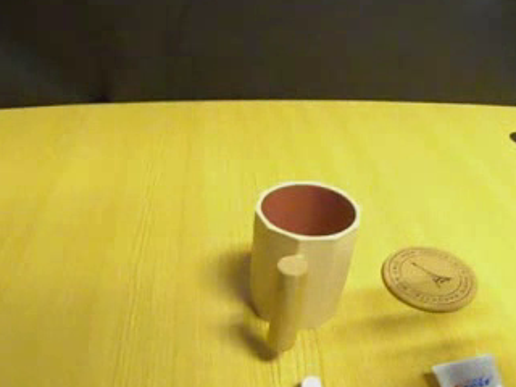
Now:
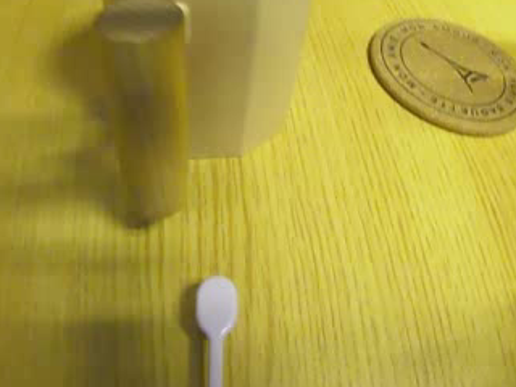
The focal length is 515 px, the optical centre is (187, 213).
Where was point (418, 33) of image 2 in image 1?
[411, 256]
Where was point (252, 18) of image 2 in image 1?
[328, 265]
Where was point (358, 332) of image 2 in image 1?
out of view
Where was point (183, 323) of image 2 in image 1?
out of view
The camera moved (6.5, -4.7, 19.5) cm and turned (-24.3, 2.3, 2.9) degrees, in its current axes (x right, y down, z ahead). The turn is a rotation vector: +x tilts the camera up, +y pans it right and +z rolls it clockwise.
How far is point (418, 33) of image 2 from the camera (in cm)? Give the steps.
Match in image 1: (411, 256)
Lens distortion: too large to triangulate
Estimated depth ≈ 25.4 cm
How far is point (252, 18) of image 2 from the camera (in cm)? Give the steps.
Match in image 1: (328, 265)
Lens distortion: too large to triangulate
Estimated depth ≈ 14.1 cm
